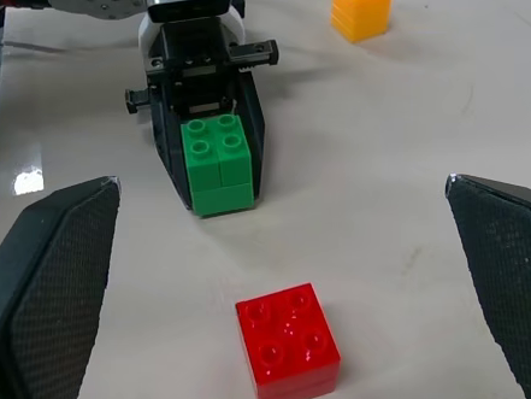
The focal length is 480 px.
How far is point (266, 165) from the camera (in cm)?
27.2
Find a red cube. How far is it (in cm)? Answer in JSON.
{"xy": [294, 358], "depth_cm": 16.8}
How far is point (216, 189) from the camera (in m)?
0.238
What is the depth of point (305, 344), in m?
0.170
